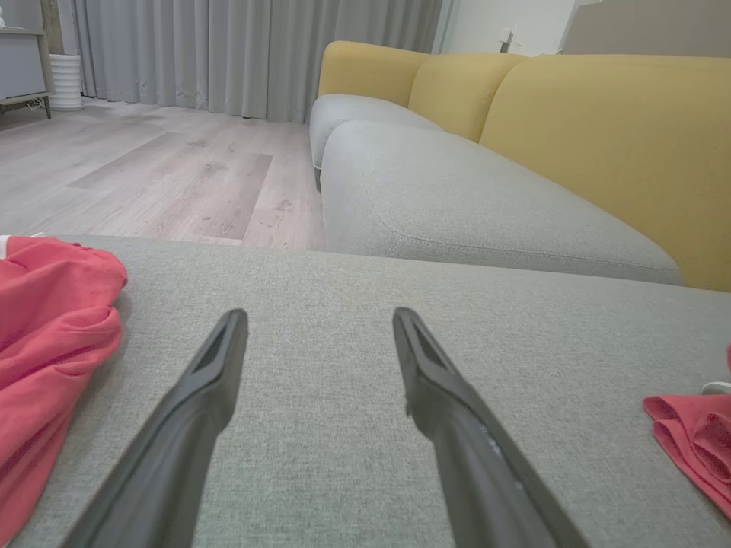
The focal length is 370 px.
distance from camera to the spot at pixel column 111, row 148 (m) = 1.79
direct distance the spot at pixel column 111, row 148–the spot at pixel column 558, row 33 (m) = 2.16
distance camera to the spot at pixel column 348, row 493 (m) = 0.16
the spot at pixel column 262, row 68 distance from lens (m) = 3.14
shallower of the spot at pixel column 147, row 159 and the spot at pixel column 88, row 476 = spot at pixel column 88, row 476
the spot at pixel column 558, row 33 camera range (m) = 1.70
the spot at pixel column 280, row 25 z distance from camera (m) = 3.05
